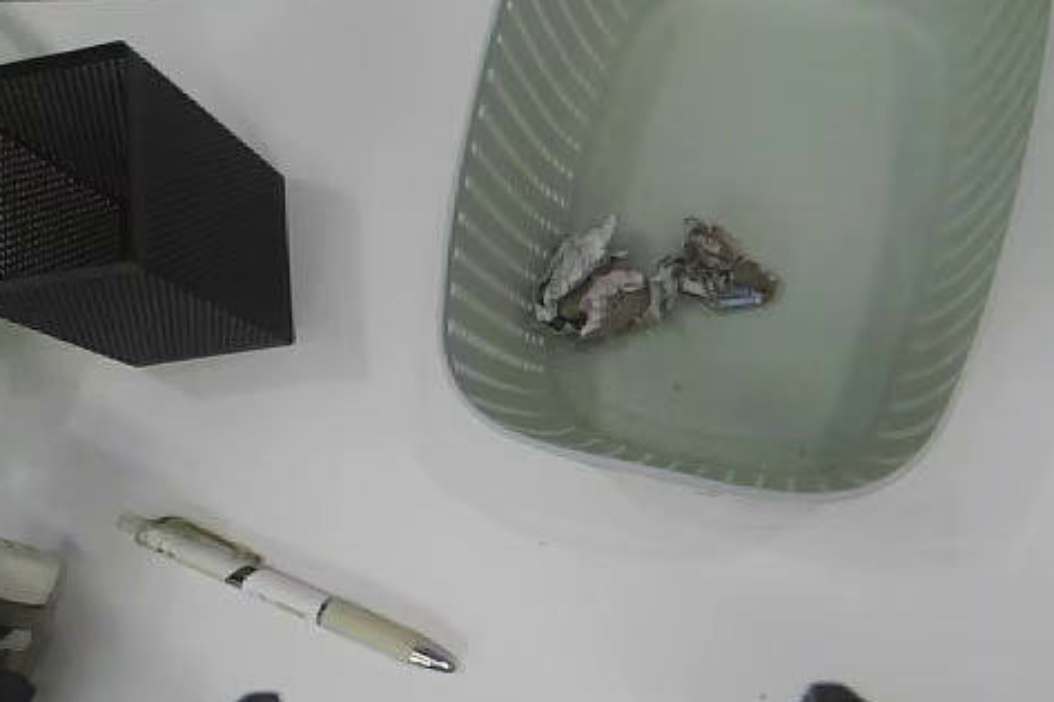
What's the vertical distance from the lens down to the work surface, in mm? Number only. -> 394
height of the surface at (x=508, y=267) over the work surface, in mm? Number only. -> 42
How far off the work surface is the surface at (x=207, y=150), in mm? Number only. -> 64
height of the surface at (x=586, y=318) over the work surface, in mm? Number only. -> 20
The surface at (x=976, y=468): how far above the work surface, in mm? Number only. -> 0
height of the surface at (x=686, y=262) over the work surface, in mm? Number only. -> 20
